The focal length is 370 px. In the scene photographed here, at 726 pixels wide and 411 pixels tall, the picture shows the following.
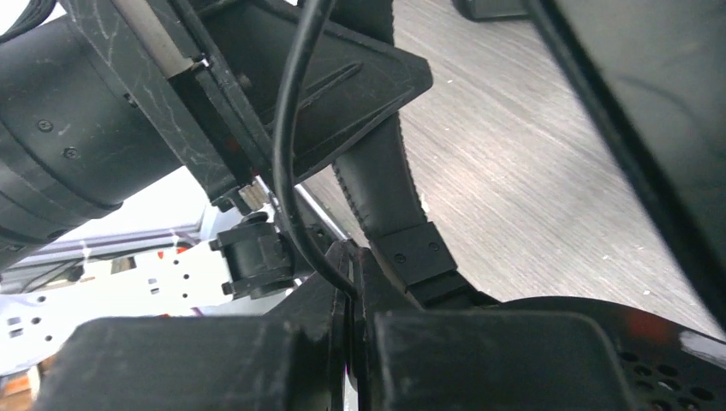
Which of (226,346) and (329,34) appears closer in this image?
(226,346)

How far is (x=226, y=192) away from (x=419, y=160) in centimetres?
30.0

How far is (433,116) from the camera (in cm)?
37.4

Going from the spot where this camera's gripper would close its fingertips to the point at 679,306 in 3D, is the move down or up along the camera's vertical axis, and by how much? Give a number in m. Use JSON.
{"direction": "down", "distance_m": 0.049}

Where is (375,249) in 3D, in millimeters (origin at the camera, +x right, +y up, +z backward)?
(7, -17, -157)

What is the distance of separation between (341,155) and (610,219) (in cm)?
23.7

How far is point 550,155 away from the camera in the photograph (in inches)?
11.94

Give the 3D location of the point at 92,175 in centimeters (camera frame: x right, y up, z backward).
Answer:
(-8.2, 1.1, -11.3)

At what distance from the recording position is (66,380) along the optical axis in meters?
0.031

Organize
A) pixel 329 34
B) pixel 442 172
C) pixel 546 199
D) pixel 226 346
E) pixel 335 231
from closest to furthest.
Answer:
pixel 226 346 → pixel 329 34 → pixel 546 199 → pixel 442 172 → pixel 335 231

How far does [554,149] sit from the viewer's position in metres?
0.302

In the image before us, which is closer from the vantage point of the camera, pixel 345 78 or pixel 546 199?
pixel 345 78

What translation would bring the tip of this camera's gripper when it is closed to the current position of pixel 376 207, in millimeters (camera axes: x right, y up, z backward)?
(11, 19, -10)

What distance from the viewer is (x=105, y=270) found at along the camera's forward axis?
0.662 metres

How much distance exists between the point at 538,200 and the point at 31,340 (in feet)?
1.484

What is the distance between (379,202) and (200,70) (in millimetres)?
84

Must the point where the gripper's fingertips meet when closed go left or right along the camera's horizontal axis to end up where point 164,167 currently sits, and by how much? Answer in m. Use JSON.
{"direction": "left", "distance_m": 0.063}

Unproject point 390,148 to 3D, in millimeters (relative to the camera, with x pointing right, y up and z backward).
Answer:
(14, 26, -159)

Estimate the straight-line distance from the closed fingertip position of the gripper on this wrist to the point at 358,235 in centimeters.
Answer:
31.5

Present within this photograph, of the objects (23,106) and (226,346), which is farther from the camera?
(23,106)

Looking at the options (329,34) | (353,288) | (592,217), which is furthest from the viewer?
(592,217)

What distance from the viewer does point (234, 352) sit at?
0.032 metres

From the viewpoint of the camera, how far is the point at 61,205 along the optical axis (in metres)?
0.114

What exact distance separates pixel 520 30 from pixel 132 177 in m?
0.315

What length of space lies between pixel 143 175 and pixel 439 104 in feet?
0.994

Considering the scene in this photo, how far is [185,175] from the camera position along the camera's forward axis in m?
0.684

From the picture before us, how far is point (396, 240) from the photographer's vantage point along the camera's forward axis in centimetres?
15.7
